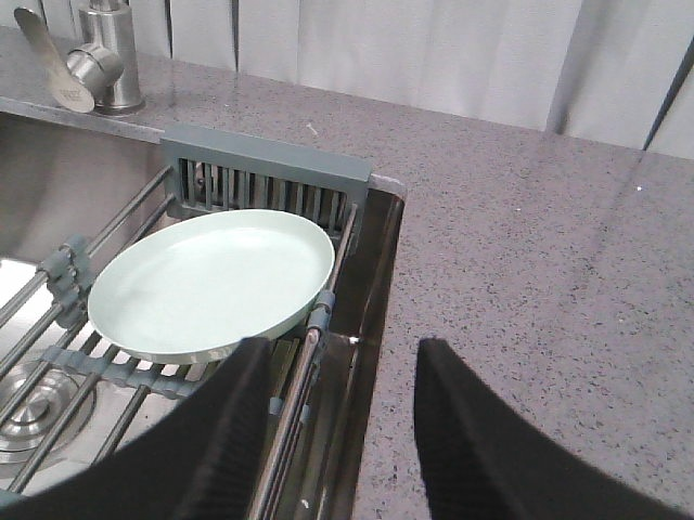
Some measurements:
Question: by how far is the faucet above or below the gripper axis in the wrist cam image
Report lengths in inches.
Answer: 1.3 up

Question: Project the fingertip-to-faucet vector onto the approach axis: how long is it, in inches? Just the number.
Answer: 15.3

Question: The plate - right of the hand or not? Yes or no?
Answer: No.

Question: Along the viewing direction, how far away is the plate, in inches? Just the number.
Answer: 17.0

